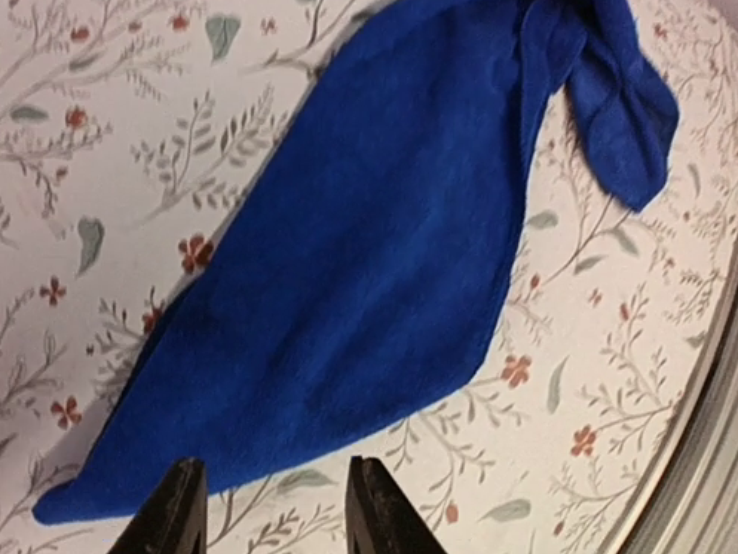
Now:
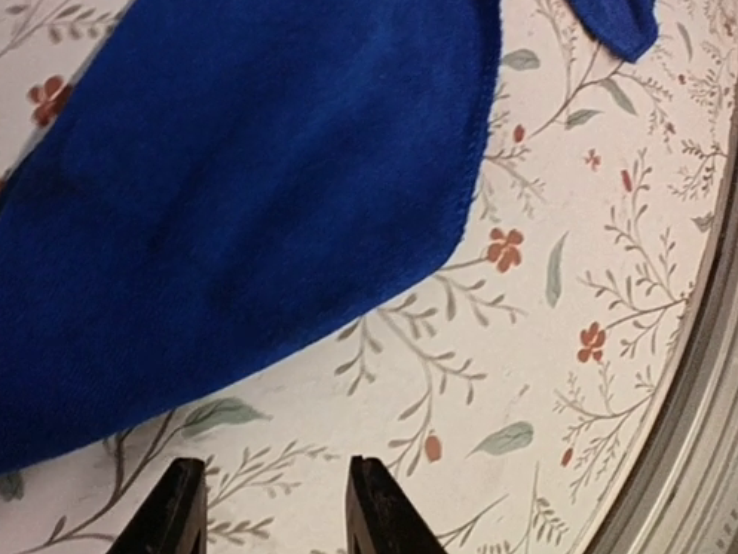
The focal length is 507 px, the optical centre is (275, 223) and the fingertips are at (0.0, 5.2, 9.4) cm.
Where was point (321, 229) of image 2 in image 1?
[384, 358]
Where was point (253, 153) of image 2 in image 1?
[341, 304]
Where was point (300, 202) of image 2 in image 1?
[371, 339]
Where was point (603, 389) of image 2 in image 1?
[592, 477]
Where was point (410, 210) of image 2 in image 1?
[445, 345]
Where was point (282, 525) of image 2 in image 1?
out of view
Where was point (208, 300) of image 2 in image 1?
[306, 404]
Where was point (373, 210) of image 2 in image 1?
[419, 345]
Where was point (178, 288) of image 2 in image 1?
[288, 395]
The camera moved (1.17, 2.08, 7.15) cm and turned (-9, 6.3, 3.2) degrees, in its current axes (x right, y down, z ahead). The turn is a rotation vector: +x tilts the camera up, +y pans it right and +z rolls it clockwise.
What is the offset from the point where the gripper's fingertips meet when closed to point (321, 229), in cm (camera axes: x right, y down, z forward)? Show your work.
In image 1: (384, 358)
Lens distortion: too large to triangulate
Depth by eye: about 15.1 cm
Right of the camera = (x - centre x) * depth / focal length = (321 - 275) * 15.1 / 507 = 1.4 cm
Down from the camera = (y - centre y) * depth / focal length = (229 - 223) * 15.1 / 507 = 0.2 cm
From the fingertips = (right, down, depth) - fingertips = (1.4, 0.2, 15.1) - (0.0, 5.2, 9.4) = (1.4, -5.0, 5.7) cm
Would closing now pinch that exact spot? no
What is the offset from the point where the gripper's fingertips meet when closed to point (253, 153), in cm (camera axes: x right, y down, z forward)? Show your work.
In image 1: (341, 304)
Lens distortion: small
Corrected for the turn = (341, 304) rotated by (9, -6.3, -3.2) degrees = (286, 221)
Disparity in y = 221 - 153 = 68 px
Pixels from centre = 221 - 223 = -2 px
Depth = (focal length * move down - pixels from centre * move ahead) / disparity = (507 * 2.08 - (-2) * 7.15) / 68 = (1054.56 - (-14.3)) / 68 = 1068.86 / 68 = 15.7 cm
Right of the camera = (x - centre x) * depth / focal length = (253 - 275) * 15.7 / 507 = -0.7 cm
Down from the camera = (y - centre y) * depth / focal length = (153 - 223) * 15.7 / 507 = -2.2 cm
From the fingertips = (right, down, depth) - fingertips = (-0.7, -2.2, 15.7) - (0.0, 5.2, 9.4) = (-0.7, -7.4, 6.3) cm
Would closing now pinch that exact spot? no
